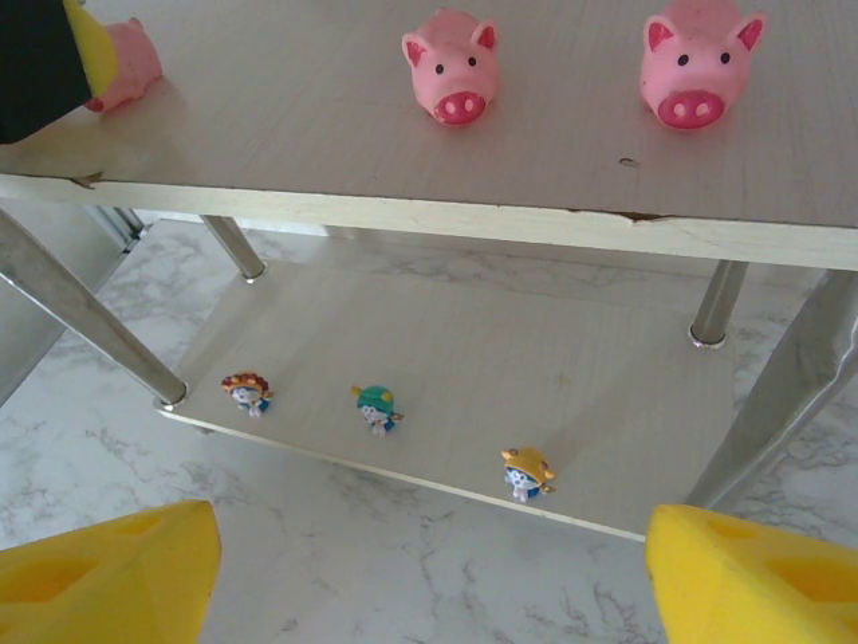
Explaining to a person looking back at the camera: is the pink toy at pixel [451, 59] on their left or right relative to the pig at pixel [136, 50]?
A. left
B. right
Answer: A. left
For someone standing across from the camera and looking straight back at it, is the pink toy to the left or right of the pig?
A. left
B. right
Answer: A. left
